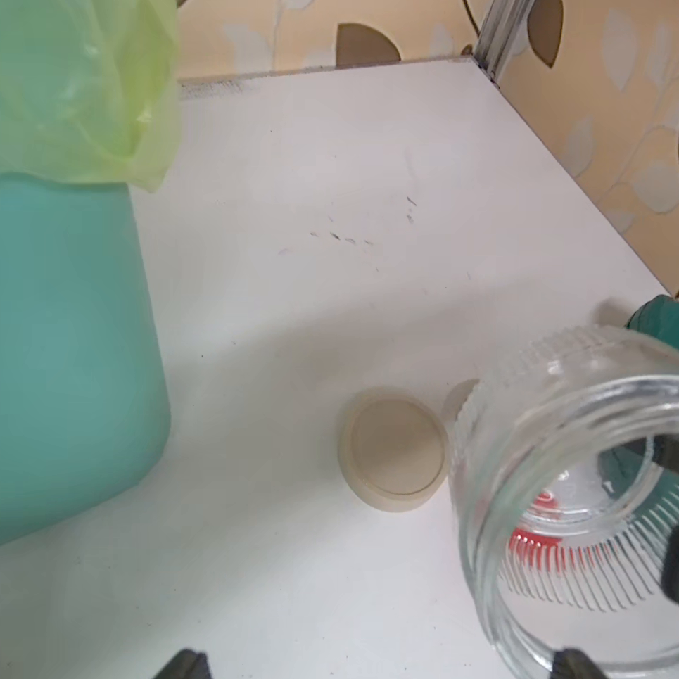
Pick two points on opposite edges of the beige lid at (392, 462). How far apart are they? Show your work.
True span ≈ 8.7 cm
Opposite edges: (392, 389), (392, 511)
Span in the image = 511 - 389 = 122 px
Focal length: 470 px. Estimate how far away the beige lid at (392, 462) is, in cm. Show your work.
Distance = focal length × true span / span in the image = 470 × 8.7 / 122 = 33.5 cm
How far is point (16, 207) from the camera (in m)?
0.11
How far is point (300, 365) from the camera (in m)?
0.36
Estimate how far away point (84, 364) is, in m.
0.17
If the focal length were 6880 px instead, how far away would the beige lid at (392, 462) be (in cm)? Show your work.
Distance = focal length × true span / span in the image = 6880 × 8.7 / 122 = 490.6 cm
